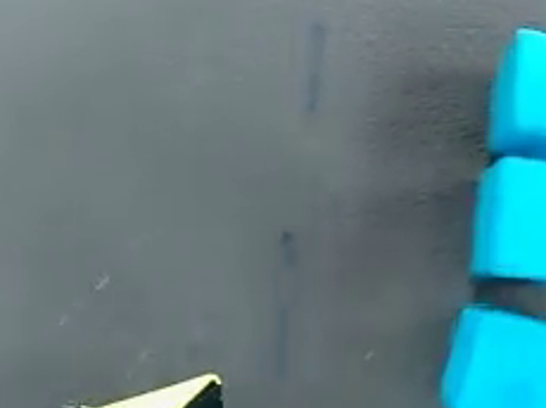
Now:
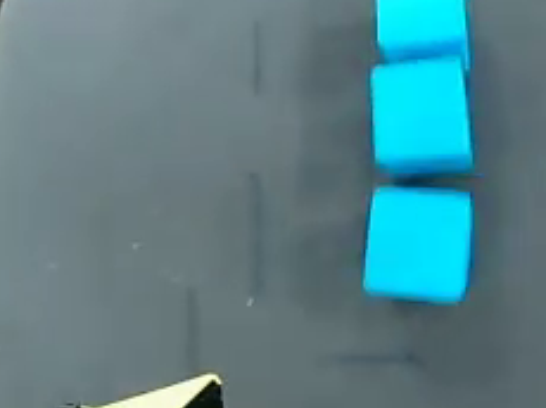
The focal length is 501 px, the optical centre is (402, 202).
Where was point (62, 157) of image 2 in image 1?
[22, 134]
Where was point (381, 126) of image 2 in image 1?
[500, 229]
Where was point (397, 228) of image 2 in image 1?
[502, 359]
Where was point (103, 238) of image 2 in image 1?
[65, 260]
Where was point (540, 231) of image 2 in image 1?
out of view
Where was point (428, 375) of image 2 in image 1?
out of view
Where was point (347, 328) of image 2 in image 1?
out of view
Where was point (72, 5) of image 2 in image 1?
out of view
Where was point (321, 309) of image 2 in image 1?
out of view
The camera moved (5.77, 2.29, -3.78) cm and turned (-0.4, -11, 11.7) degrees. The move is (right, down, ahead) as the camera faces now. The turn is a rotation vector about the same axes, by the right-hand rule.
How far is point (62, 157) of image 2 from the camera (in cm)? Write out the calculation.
Match in image 1: (22, 134)
Lens distortion: too large to triangulate
Depth ~ 21.5 cm
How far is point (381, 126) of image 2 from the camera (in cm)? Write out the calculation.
Match in image 1: (500, 229)
Lens distortion: small
With the camera's turn undone = (500, 229) rotated by (0.4, 11, -11.7) degrees = (608, 195)
Parallax in x = 608 - 381 = 227 px
Pixels from centre = 608 - 402 = 206 px
Depth = (focal length * move right - pixels from centre * move ahead) / parallax = (501 * 5.77 - 206 * (-3.78)) / 227 = (2890.77 - (-778.68)) / 227 = 3669.45 / 227 = 16.2 cm
